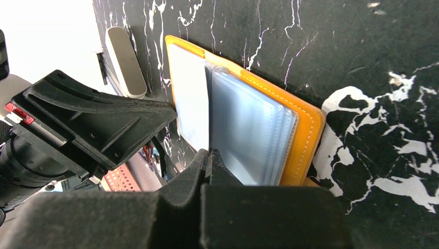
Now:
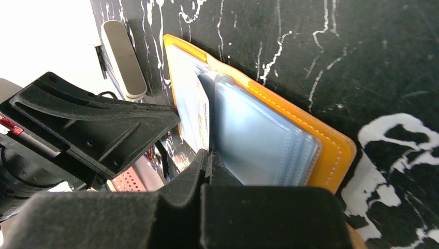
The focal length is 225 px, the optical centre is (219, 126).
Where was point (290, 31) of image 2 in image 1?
[268, 28]
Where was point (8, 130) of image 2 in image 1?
[21, 119]
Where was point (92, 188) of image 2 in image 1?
[94, 176]
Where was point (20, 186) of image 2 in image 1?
[27, 175]
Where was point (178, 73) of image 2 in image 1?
[176, 70]
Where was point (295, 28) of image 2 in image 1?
[271, 25]
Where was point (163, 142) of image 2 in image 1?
[161, 140]
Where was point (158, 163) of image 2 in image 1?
[156, 162]
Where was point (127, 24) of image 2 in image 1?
[129, 30]
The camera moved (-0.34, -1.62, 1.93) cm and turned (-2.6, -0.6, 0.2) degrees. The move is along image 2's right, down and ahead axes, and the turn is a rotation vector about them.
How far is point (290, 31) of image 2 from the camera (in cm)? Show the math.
In image 1: (268, 28)
Lens distortion: small
With the camera's turn undone = (268, 28) rotated by (2.6, 0.6, -0.2) degrees = (271, 15)
Parallax in x = 271 - 290 = -19 px
Pixels from centre = 271 - 219 = 52 px
Depth = (focal length × move right - pixels from centre × move ahead) / parallax = (225 × (-0.34) - 52 × 1.93) / (-19) = (-76.5 - 100.36) / (-19) = -176.86 / (-19) = 9.3 cm
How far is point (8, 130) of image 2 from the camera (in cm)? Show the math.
In image 1: (21, 119)
Lens distortion: small
With the camera's turn undone = (21, 119) rotated by (2.6, 0.6, -0.2) degrees = (25, 110)
Parallax in y = 110 - 130 = -20 px
Pixels from centre = 110 - 126 = -16 px
Depth = (focal length × move down - pixels from centre × move ahead) / parallax = (225 × (-1.62) - (-16) × 1.93) / (-20) = (-364.5 - (-30.88)) / (-20) = -333.62 / (-20) = 16.7 cm
